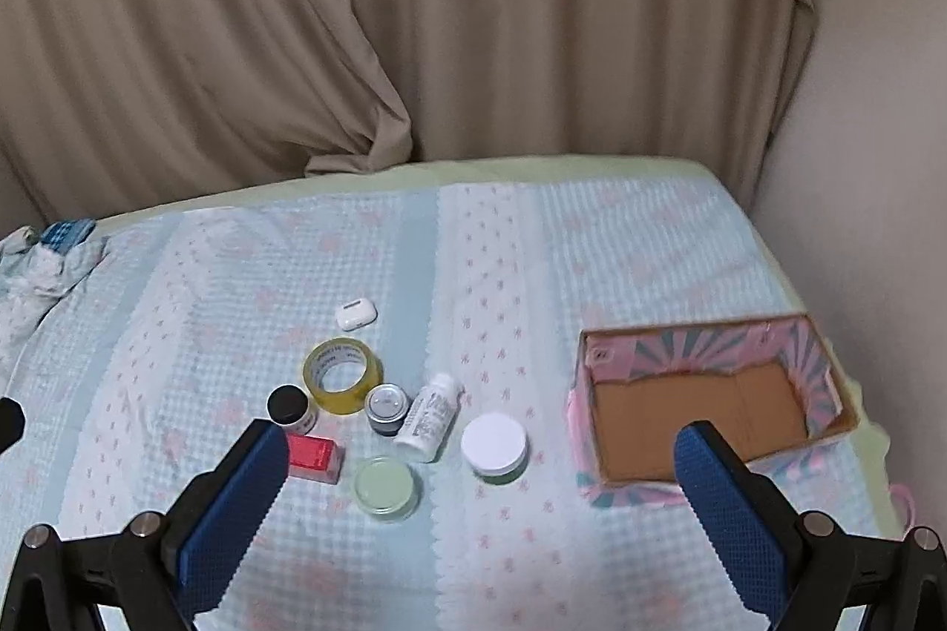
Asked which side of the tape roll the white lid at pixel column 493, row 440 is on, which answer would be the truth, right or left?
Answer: right
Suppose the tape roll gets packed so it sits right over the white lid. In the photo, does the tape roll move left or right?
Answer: right
